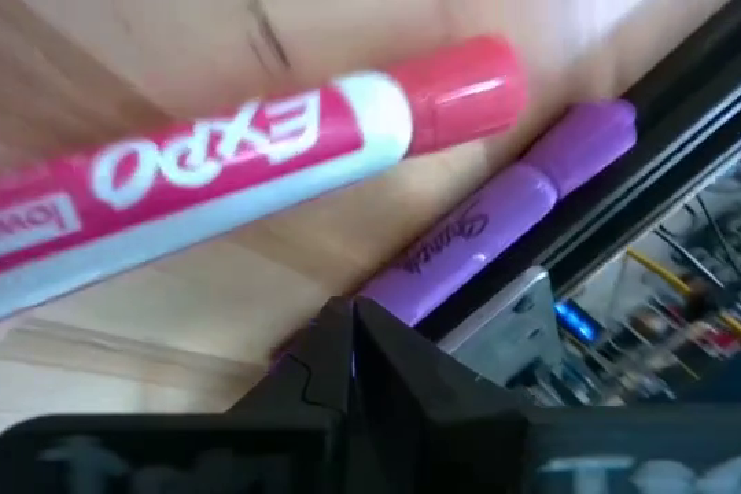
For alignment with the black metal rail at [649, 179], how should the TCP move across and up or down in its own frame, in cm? Right by 8.5 cm / up by 2.8 cm
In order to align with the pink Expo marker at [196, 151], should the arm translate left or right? Left
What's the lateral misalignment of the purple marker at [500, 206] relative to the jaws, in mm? Right by 35 mm
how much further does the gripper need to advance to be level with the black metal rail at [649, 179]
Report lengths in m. 0.030 m
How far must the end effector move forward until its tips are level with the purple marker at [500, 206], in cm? 1.3 cm
